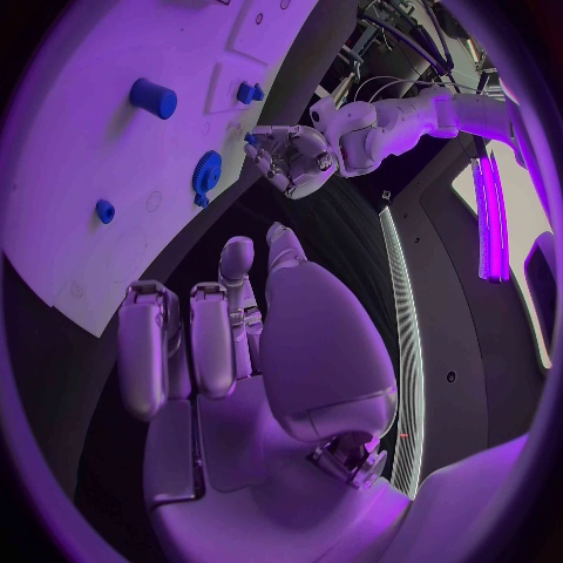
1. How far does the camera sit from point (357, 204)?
2.18 m
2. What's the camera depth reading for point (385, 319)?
1.40 m
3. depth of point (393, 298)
1.77 m
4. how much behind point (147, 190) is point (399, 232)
2.40 m
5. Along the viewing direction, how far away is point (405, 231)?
2.38 m
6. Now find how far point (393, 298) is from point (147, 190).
2.38 m
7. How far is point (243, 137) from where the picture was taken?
0.26 m
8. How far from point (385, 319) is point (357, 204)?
1.50 m
